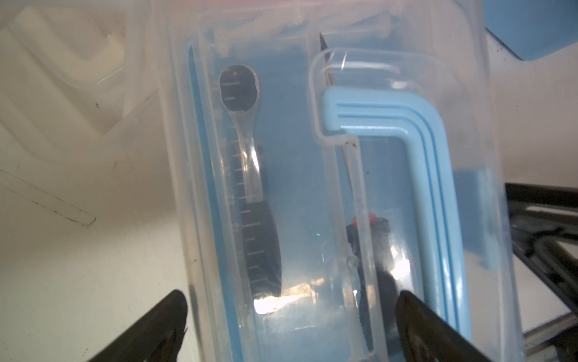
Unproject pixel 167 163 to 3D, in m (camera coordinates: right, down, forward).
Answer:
(-0.114, -0.015, 0.199)

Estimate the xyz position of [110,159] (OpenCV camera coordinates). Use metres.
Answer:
(-0.163, -0.018, 0.195)

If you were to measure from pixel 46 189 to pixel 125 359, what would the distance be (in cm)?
21.7

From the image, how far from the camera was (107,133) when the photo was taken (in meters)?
0.194

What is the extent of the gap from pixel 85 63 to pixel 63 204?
12.0 cm

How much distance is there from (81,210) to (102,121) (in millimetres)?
78

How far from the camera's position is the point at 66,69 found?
19.0 cm

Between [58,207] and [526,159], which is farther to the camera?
[526,159]

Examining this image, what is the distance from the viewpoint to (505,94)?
0.223 m

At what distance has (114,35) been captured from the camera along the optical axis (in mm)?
192

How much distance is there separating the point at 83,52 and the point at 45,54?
0.031 meters

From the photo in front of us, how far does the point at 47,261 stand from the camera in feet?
0.630

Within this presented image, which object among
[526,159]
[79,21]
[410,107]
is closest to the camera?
[410,107]

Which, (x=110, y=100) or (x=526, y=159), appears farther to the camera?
(x=526, y=159)

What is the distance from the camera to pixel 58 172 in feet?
0.629

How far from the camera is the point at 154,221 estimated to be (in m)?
0.199

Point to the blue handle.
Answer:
(415,164)

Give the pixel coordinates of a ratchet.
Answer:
(248, 197)

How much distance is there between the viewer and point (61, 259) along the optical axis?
19.3cm
